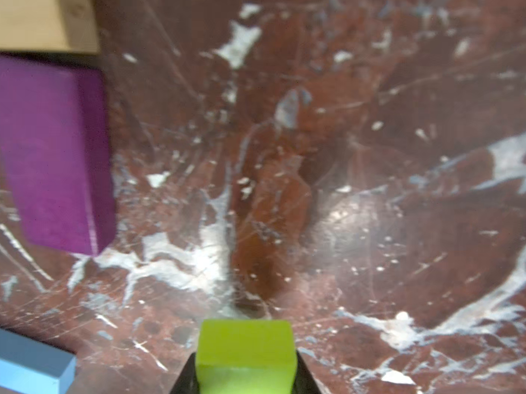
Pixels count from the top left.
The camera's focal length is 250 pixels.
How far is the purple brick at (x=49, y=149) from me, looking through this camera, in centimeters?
I'd estimate 7.8 cm.
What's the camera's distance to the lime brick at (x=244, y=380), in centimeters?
Roughly 7.4 cm.
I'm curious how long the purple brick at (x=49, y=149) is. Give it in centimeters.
Estimated 6.0 cm.
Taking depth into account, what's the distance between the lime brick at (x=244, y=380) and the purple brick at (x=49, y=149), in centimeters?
Somewhere around 8.9 cm.
